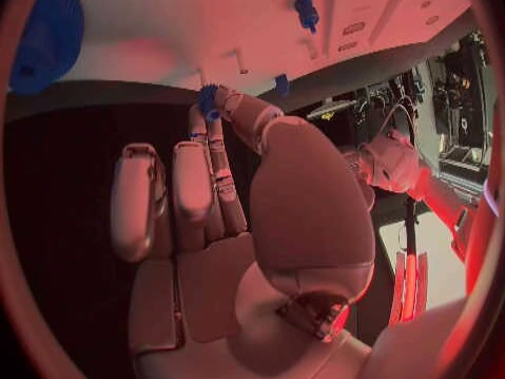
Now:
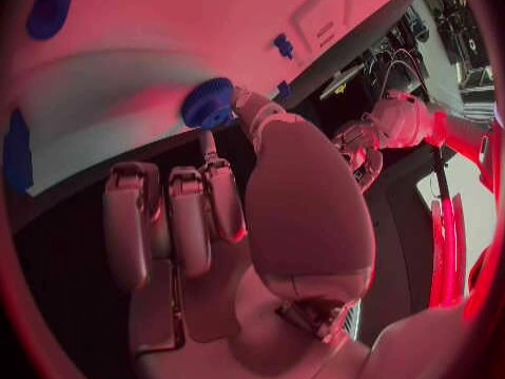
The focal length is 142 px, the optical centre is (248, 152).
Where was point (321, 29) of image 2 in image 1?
[350, 25]
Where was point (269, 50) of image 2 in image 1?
[286, 10]
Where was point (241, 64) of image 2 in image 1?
[245, 10]
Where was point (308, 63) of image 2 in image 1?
[316, 66]
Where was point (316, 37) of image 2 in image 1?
[341, 33]
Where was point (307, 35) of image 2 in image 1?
[334, 20]
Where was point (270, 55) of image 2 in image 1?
[284, 21]
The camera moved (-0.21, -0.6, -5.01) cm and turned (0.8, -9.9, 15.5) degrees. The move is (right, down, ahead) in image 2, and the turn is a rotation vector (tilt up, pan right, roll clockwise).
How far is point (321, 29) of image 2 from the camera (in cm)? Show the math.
Same point in image 1: (350, 25)
Lens distortion: too large to triangulate
Estimated depth ≈ 12.7 cm
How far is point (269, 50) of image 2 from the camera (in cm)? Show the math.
Same point in image 1: (286, 10)
Lens distortion: too large to triangulate
Estimated depth ≈ 13.4 cm
